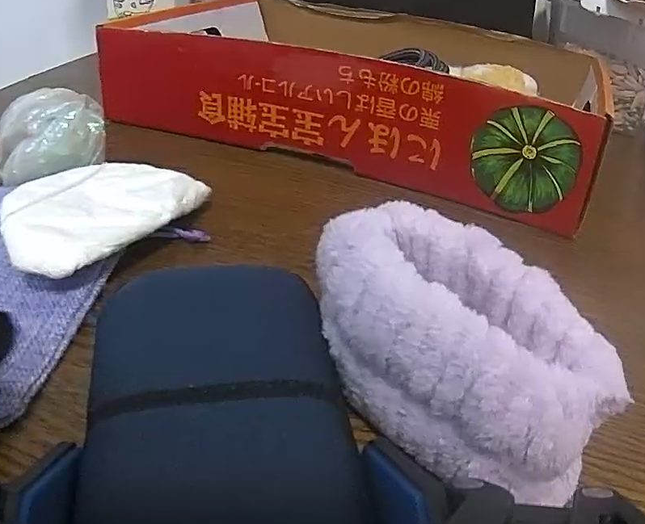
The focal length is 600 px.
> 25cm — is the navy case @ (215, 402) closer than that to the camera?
Yes.
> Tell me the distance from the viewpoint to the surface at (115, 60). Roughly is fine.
About 37cm.
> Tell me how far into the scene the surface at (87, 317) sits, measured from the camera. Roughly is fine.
Depth: 21cm.
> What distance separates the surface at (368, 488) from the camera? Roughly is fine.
Approximately 12cm.
